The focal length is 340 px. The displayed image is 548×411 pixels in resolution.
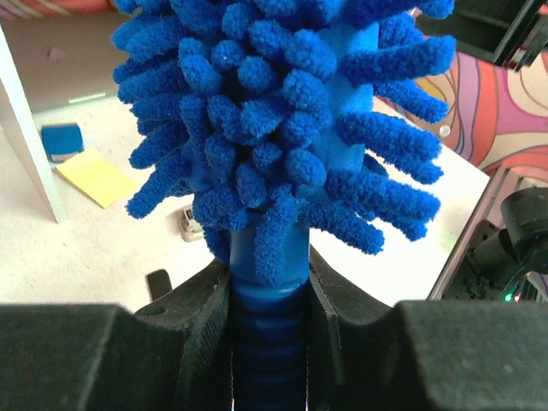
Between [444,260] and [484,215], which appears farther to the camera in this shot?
[484,215]

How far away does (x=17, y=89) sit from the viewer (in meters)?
0.242

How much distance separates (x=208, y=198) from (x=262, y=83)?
32 millimetres

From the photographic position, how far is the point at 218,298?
0.085m

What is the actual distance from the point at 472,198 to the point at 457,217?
7.5cm

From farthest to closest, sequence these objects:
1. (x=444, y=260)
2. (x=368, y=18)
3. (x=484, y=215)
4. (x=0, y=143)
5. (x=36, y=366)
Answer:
(x=484, y=215) > (x=444, y=260) > (x=0, y=143) > (x=368, y=18) > (x=36, y=366)

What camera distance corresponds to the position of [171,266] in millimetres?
374

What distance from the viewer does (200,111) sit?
84 mm

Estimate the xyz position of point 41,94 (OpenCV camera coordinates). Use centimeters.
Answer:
(-31.8, -15.2, 46.2)

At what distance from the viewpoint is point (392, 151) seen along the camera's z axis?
80mm

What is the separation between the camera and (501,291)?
471mm

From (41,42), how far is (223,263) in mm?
611

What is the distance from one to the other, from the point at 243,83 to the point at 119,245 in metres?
0.344

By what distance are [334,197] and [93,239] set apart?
0.354m

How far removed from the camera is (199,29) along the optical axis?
0.083m

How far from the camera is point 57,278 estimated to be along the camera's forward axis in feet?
1.096

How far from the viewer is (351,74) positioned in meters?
0.079

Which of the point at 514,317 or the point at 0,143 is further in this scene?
the point at 0,143

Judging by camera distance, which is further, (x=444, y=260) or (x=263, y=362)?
(x=444, y=260)

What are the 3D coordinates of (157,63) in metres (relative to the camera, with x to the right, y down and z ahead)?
(-0.033, -0.041, 0.097)

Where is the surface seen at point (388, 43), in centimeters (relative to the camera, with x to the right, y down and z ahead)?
(3.1, -4.4, 9.2)

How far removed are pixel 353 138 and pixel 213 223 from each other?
0.043m

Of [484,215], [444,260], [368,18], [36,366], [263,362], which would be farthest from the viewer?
[484,215]
